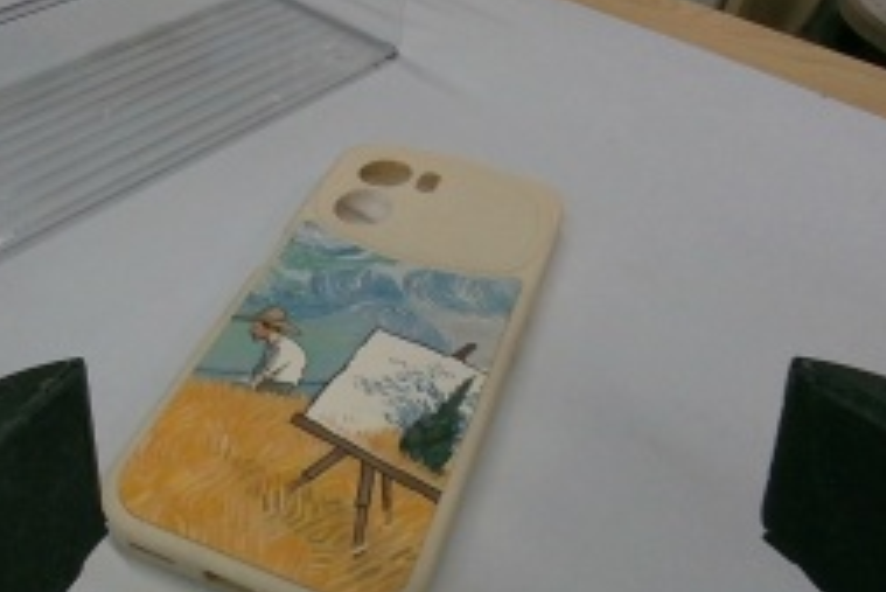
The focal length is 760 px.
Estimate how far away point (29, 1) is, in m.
0.209
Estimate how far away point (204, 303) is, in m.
0.234
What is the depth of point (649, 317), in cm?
23.7
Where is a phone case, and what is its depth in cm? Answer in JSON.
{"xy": [288, 478], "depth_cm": 18.1}
